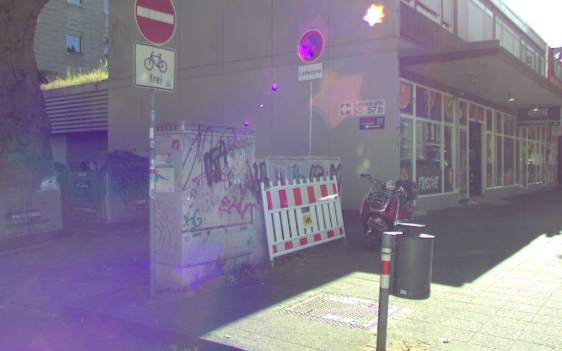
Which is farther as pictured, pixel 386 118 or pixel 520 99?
pixel 520 99

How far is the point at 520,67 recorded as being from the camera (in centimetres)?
1368

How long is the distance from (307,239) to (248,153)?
1.74 m

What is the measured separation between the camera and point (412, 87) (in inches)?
543

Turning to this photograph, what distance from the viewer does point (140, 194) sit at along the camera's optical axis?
36.0 feet

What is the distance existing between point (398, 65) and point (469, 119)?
594 centimetres

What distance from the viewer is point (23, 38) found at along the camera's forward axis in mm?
13101

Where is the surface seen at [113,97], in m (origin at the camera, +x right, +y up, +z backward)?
(-5.62, 2.53, -17.89)

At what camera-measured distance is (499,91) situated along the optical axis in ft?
58.3

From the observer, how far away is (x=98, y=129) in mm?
19364

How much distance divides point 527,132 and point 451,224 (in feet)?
51.7

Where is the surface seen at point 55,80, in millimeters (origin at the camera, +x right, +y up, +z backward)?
(-9525, 3889, -22260)

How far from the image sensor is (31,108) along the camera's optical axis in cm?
1343

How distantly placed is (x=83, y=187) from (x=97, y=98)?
903cm

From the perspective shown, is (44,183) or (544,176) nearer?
(44,183)

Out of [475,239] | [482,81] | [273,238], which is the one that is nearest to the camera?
[273,238]

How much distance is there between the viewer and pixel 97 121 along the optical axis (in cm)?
1855

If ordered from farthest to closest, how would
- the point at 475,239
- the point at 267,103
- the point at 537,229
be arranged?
the point at 267,103 → the point at 537,229 → the point at 475,239

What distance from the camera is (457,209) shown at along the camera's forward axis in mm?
15719

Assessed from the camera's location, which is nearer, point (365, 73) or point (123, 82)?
point (365, 73)

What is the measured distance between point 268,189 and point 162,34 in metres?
2.59

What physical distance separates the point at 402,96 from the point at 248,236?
7.57m

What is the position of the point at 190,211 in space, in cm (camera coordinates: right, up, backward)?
(-101, -39, -603)
